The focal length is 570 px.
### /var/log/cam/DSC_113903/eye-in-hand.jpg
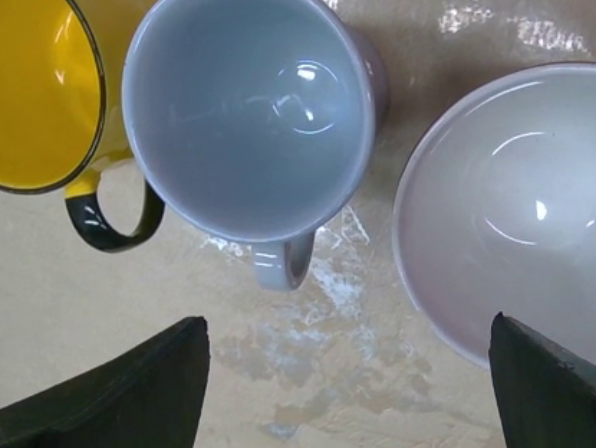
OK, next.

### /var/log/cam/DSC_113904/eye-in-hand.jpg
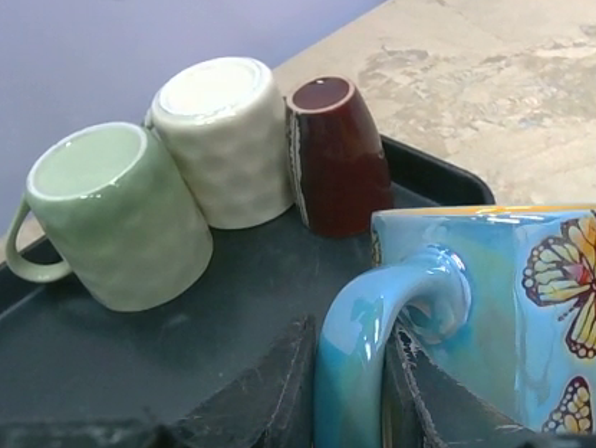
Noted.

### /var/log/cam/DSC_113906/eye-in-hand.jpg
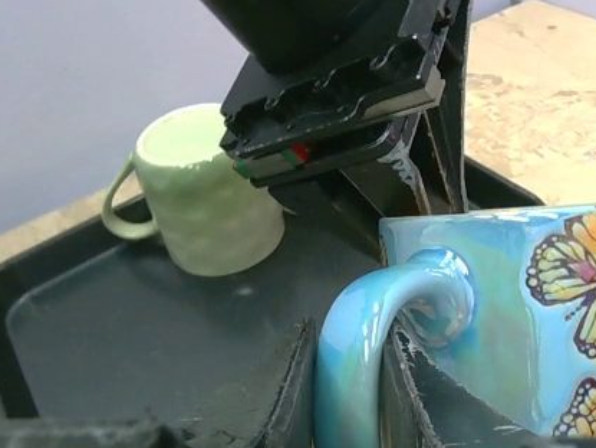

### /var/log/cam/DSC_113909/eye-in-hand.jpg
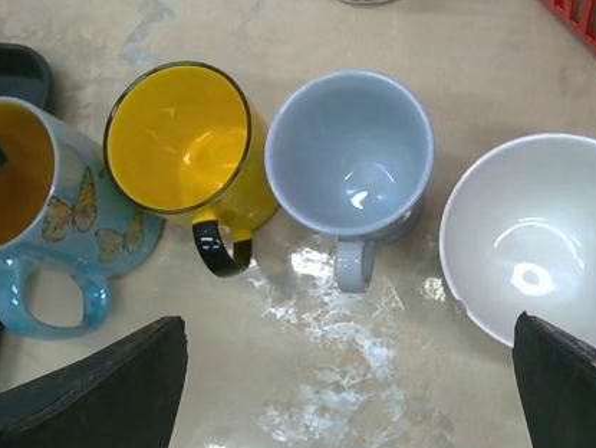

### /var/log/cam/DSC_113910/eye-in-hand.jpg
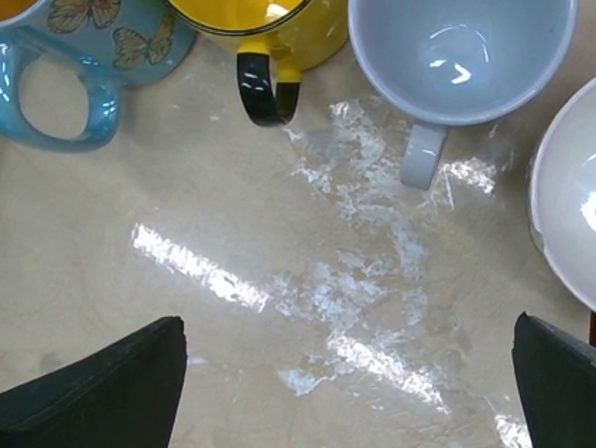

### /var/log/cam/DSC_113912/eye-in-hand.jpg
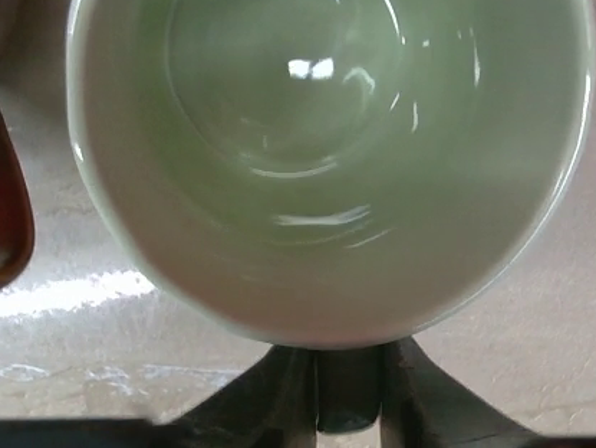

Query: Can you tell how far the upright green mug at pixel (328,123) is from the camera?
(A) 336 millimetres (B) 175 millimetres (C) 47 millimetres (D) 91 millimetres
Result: B
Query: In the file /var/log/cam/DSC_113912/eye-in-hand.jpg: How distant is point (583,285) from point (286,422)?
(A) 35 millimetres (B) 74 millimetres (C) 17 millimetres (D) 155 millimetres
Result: D
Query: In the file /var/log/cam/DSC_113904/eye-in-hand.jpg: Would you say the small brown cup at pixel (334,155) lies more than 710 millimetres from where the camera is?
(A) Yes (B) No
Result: B
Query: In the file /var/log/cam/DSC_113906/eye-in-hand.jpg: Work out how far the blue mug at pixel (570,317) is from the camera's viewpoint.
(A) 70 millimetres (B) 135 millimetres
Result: B
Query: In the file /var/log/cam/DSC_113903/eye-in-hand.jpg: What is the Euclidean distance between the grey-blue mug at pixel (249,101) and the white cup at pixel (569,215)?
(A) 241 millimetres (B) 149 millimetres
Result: B
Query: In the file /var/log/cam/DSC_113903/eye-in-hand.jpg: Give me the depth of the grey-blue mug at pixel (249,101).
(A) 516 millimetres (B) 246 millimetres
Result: B
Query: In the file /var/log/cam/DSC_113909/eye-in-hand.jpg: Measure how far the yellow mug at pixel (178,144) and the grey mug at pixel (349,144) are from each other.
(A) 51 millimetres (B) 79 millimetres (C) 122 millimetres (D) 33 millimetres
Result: C
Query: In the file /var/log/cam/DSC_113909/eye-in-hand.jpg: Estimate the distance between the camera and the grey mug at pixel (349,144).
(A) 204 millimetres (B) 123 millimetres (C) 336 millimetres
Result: C
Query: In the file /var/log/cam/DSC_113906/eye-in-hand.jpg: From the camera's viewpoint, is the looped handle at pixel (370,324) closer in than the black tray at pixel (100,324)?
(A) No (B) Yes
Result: B
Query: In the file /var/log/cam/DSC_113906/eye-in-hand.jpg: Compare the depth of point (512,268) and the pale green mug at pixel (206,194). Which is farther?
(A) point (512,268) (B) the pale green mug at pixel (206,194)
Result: B
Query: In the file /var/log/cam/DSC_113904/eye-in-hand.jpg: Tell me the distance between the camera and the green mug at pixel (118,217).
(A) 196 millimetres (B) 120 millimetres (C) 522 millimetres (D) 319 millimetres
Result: D
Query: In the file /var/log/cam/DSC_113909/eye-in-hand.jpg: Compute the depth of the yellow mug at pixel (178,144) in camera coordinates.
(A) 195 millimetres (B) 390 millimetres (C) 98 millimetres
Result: B
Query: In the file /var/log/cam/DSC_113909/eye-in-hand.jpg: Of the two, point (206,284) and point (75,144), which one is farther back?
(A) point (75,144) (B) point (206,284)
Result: B
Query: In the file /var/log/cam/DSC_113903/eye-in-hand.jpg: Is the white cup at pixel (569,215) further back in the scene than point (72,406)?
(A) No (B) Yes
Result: B
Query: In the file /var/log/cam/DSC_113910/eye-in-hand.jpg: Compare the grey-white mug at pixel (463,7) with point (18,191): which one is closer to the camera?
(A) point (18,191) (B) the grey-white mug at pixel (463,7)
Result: B
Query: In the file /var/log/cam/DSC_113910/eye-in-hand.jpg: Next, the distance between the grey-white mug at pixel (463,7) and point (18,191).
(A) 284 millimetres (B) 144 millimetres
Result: A
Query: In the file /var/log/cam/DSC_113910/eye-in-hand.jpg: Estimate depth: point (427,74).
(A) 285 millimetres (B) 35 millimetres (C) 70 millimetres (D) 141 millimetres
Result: A
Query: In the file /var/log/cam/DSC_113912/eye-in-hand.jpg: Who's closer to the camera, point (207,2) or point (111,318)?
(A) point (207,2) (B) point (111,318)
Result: A
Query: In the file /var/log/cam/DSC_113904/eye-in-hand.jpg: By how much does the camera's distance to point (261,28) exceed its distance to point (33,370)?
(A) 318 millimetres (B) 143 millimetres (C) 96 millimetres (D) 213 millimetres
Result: D
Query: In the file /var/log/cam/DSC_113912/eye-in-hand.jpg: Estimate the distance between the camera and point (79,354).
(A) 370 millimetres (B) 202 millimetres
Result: B
